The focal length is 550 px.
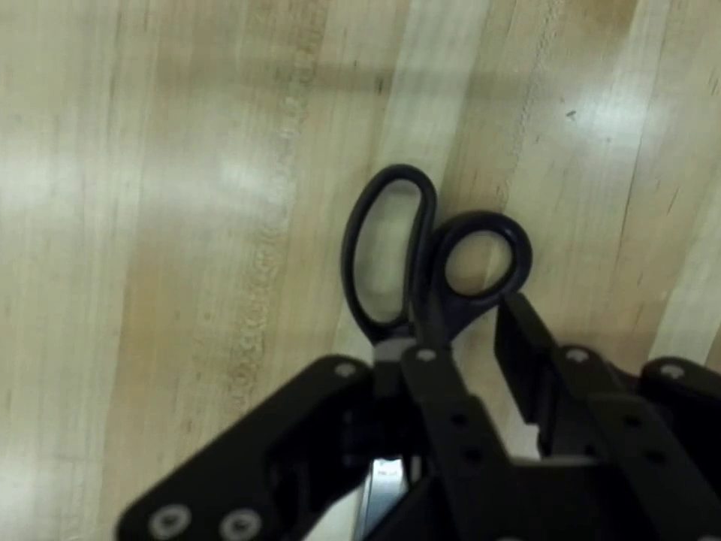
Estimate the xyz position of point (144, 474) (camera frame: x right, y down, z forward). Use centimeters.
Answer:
(-8.8, 8.3, 22.7)

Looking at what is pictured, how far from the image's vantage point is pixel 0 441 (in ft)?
0.711

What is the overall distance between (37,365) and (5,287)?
0.103ft

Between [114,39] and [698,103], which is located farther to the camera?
[698,103]

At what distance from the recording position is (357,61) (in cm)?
19.2

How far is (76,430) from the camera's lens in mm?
219

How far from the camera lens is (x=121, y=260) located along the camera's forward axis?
0.203 metres

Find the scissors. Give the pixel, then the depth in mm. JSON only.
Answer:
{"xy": [422, 260], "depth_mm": 204}

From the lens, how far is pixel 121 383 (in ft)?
0.705

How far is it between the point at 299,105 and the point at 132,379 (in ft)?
0.399

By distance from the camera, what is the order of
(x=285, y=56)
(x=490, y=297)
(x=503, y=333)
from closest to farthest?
(x=503, y=333), (x=285, y=56), (x=490, y=297)

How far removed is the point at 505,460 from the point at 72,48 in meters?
0.185

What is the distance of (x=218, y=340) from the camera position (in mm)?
214

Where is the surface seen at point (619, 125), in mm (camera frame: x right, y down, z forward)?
(97, -55, 205)

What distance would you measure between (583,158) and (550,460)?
0.474ft

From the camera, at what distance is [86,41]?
0.184 meters

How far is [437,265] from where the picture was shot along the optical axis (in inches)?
8.05

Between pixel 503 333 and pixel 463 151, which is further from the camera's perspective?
pixel 463 151
